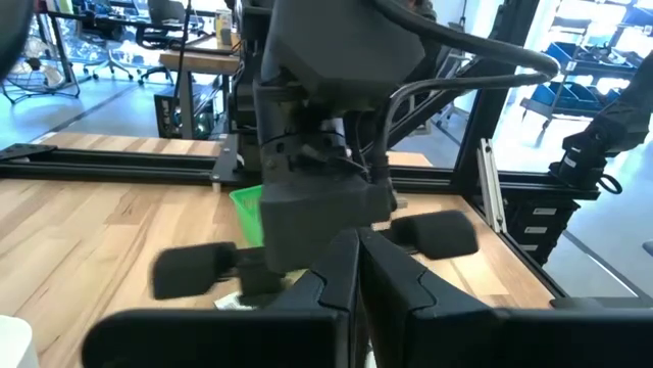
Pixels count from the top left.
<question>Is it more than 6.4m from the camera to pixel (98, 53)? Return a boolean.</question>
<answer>False</answer>
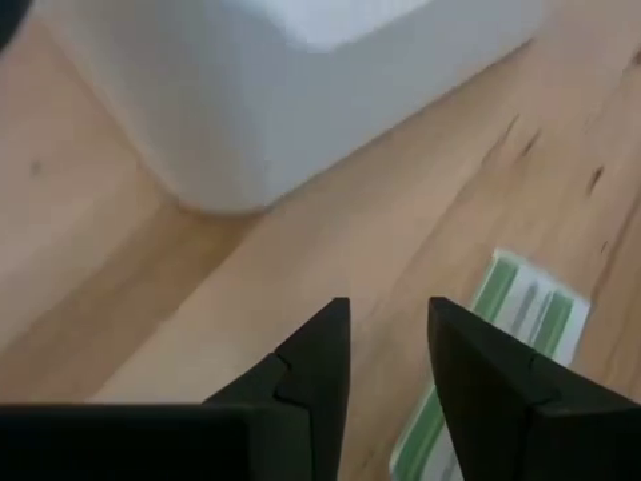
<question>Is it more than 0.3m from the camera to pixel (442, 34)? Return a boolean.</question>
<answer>False</answer>
